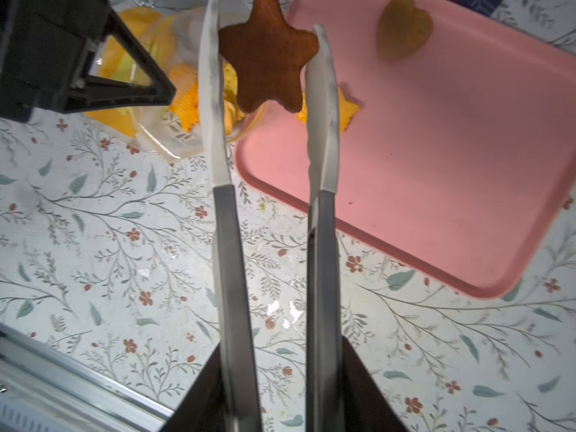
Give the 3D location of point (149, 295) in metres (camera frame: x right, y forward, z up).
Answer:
(-0.166, 0.293, -0.089)

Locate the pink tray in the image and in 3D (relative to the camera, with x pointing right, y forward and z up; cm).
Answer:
[457, 168], at (16.9, 24.1, 4.4)

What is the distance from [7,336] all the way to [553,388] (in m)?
0.650

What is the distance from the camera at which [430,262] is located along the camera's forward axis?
9.94 inches

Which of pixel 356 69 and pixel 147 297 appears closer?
pixel 356 69

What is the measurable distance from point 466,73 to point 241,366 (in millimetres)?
299

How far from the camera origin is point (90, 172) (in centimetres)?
28.5

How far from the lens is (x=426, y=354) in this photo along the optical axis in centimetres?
26.5

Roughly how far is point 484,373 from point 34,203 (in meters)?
0.550

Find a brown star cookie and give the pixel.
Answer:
(268, 56)

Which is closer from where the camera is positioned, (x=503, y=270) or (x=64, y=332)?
(x=503, y=270)

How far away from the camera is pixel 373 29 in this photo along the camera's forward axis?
23.7 cm

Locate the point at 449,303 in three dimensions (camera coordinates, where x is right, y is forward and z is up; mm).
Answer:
(171, 257, -86)

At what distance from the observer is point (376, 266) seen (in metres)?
0.262

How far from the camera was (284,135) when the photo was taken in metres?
0.256

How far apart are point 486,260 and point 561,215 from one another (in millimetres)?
79

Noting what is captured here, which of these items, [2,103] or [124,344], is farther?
[124,344]

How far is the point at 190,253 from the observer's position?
0.282m

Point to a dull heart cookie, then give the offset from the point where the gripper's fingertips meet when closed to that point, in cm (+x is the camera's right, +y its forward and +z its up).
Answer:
(405, 31), offset (11.0, 13.0, 21.1)

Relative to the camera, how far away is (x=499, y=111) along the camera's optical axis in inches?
9.13
